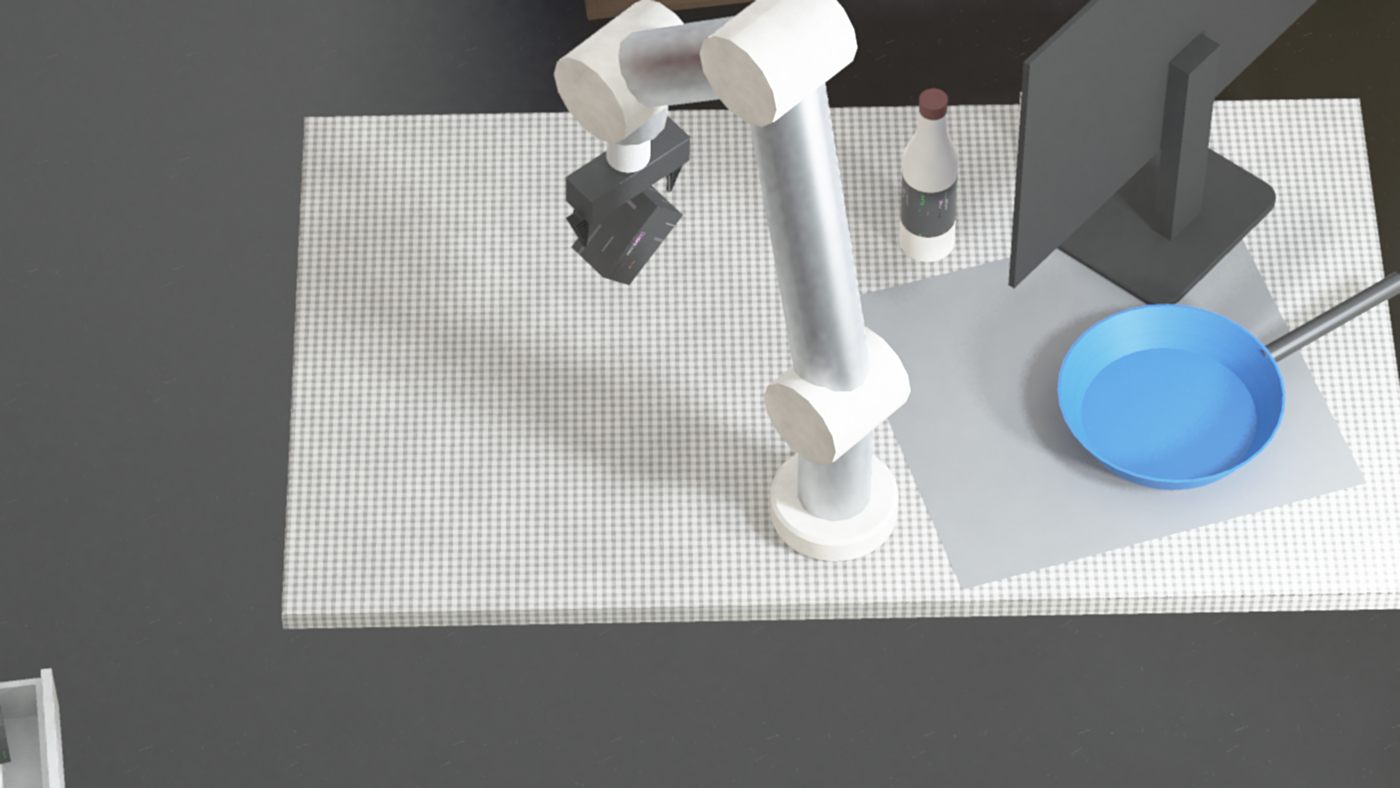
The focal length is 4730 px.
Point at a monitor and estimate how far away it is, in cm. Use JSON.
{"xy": [1138, 142], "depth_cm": 500.8}
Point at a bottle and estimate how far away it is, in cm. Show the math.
Location: (929, 183)
Endpoints: (902, 173), (957, 176)
Apparent size = sqrt((957 - 902)^2 + (176 - 173)^2) = 55 px
Real size ≈ 5.9 cm
Distance from the camera = focal length * real size / apparent size = 4730 * 5.9 / 55 = 507.4 cm
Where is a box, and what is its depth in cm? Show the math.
Location: (629, 236)
Endpoints: (595, 270), (663, 196)
Apparent size = sqrt((663 - 595)^2 + (270 - 196)^2) = 100 px
Real size ≈ 10.4 cm
Distance from the camera = focal length * real size / apparent size = 4730 * 10.4 / 100 = 491.9 cm
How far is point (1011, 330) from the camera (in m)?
5.095
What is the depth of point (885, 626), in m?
5.828
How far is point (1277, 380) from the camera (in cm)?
499.7
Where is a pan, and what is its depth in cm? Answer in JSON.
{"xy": [1185, 389], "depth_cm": 503.8}
